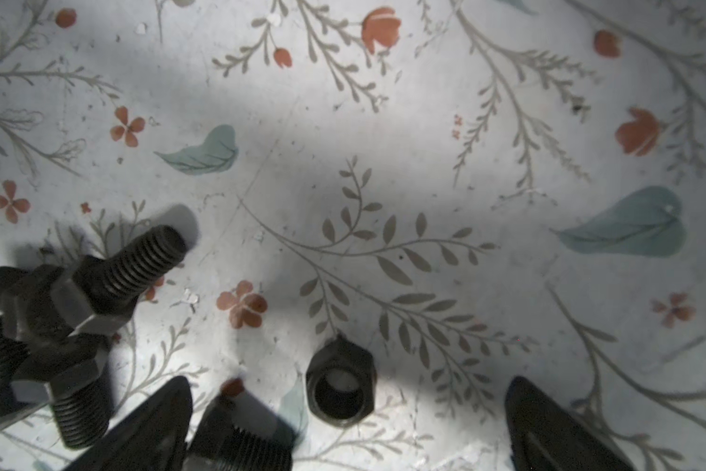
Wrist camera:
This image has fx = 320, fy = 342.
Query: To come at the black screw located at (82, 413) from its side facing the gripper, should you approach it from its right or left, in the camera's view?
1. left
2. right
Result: 2.
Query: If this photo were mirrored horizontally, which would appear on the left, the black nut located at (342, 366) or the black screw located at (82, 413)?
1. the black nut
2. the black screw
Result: 1.
